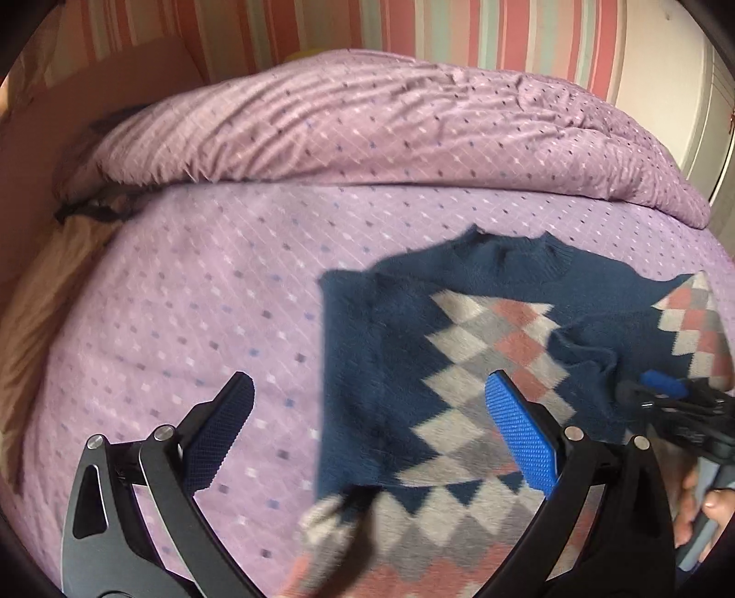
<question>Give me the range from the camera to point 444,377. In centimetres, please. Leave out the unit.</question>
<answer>22.4</answer>
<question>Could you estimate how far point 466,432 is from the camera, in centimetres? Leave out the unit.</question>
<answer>19.5</answer>
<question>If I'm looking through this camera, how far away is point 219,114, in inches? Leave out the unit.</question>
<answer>15.7</answer>
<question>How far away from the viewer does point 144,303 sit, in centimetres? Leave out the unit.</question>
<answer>32.7</answer>
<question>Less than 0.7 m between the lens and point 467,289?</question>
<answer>yes</answer>
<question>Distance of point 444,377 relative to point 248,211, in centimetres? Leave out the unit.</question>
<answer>38.3</answer>
